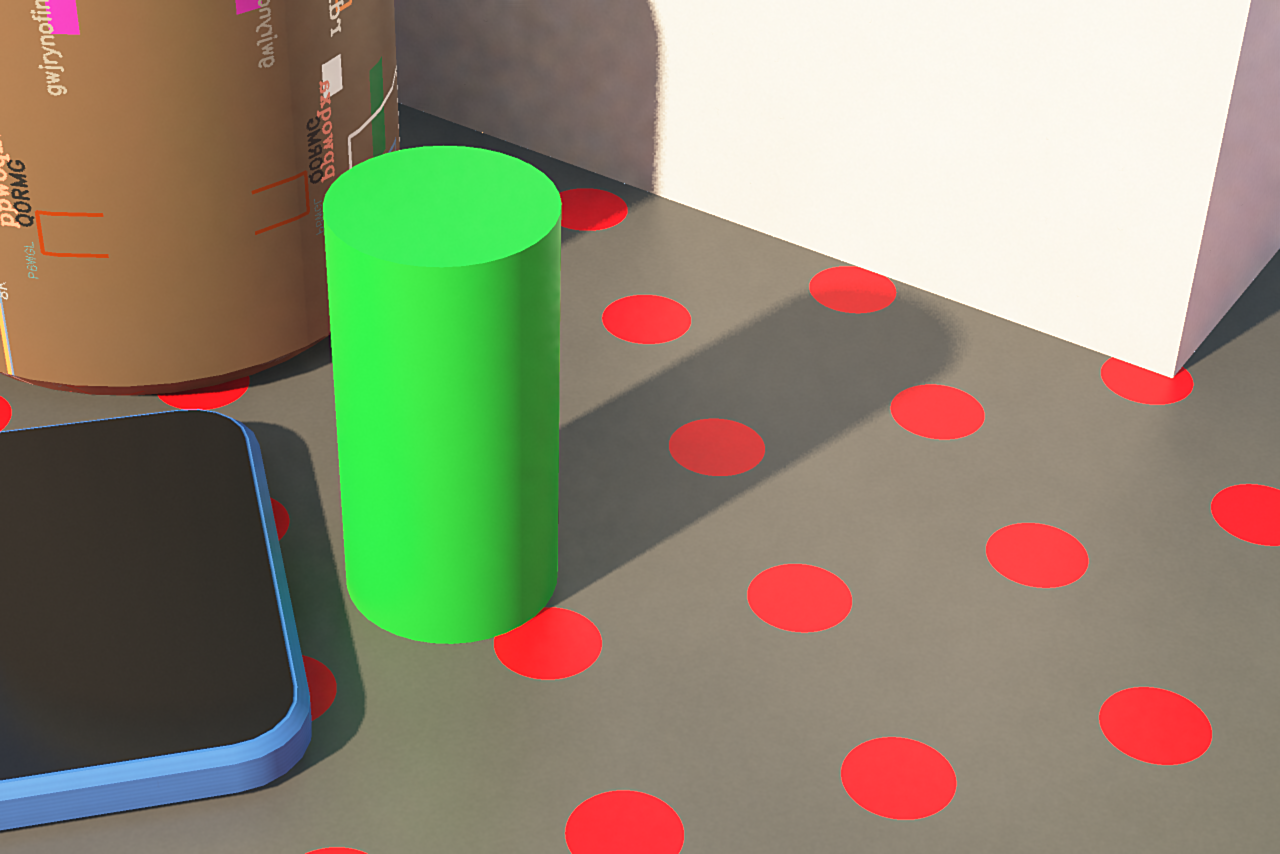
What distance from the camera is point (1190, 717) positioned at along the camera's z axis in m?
0.30

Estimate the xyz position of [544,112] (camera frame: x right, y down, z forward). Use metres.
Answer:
(-0.018, -0.059, 0.419)

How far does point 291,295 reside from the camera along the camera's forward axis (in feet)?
1.16

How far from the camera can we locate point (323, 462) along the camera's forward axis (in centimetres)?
34.5

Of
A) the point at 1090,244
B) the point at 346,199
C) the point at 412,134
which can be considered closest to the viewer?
the point at 346,199

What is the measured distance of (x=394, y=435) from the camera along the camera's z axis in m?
0.29

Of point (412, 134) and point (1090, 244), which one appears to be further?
point (412, 134)

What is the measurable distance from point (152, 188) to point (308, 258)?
0.03 meters

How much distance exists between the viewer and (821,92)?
0.38 m

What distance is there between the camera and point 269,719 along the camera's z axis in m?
0.29

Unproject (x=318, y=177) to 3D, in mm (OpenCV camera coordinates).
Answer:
(-50, -38, 346)

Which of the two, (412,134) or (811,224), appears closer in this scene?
(811,224)

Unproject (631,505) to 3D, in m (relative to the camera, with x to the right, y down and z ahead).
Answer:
(-0.001, 0.012, 0.339)

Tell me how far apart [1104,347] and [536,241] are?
131mm

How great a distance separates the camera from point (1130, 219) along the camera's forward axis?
1.181 feet

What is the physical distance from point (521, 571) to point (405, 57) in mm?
155

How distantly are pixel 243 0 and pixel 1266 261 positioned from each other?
0.19m

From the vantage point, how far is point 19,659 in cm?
29.5

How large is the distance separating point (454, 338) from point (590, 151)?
14.2 cm

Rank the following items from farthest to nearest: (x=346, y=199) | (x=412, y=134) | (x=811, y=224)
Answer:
(x=412, y=134) → (x=811, y=224) → (x=346, y=199)

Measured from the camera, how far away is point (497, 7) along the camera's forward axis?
0.41 meters

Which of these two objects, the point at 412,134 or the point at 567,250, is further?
the point at 412,134

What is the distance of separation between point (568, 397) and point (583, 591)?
1.89 inches
